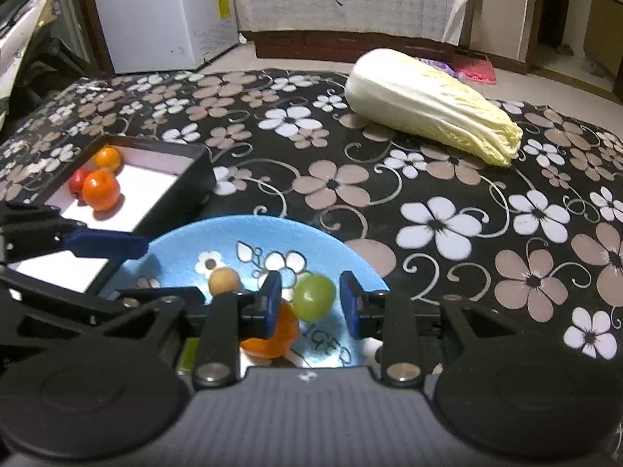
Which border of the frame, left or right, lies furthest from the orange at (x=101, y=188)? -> right
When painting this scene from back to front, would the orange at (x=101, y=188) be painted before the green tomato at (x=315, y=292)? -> yes
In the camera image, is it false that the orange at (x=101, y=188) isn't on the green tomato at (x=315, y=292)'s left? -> yes
